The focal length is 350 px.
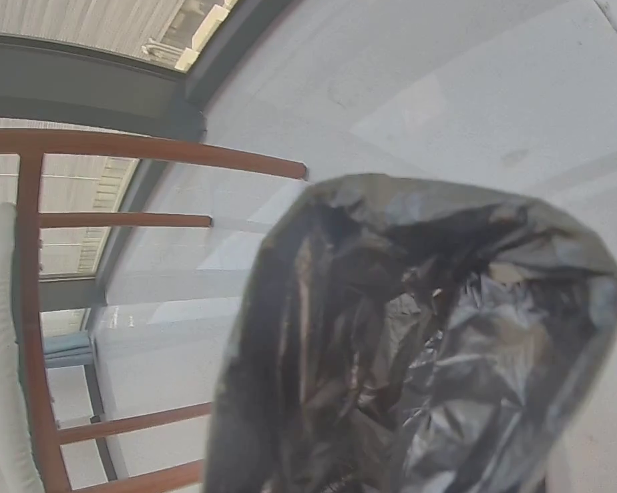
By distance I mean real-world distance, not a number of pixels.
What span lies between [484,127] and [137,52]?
783mm

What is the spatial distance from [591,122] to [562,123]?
31mm

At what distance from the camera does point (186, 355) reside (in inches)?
37.08

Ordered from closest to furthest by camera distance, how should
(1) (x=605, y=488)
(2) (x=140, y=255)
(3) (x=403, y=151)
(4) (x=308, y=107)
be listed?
(1) (x=605, y=488) → (3) (x=403, y=151) → (4) (x=308, y=107) → (2) (x=140, y=255)

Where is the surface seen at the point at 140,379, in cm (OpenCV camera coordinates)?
(-72.6, 51.3, 135.2)

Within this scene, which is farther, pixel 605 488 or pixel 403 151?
pixel 403 151

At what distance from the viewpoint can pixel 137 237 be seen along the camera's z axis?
4.351ft

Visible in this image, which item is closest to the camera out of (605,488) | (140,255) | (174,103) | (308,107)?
(605,488)

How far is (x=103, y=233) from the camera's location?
1537mm

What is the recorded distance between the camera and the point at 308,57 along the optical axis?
60.6 centimetres

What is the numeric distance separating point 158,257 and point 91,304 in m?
1.035

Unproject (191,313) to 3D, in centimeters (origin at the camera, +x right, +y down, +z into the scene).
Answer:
(-31.2, 16.5, 90.6)

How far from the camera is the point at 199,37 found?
78.7cm

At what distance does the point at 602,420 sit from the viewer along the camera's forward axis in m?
0.228

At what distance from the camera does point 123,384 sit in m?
1.617

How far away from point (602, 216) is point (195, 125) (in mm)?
836

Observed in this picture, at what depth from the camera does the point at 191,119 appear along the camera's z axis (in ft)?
2.739

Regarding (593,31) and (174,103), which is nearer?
(593,31)

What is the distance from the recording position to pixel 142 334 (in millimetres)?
1277

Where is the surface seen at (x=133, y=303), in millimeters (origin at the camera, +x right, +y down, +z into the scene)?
(-711, 201, 1363)

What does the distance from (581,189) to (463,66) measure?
21.3cm

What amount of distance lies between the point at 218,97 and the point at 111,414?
7.005ft

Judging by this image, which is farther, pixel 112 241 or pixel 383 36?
pixel 112 241
